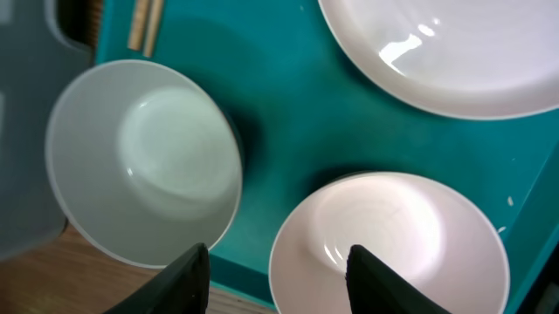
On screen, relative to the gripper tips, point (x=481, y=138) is higher.
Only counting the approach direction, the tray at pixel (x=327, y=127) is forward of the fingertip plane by 0.107 m.
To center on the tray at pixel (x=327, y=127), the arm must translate right.
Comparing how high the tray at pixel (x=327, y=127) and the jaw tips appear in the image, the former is higher.
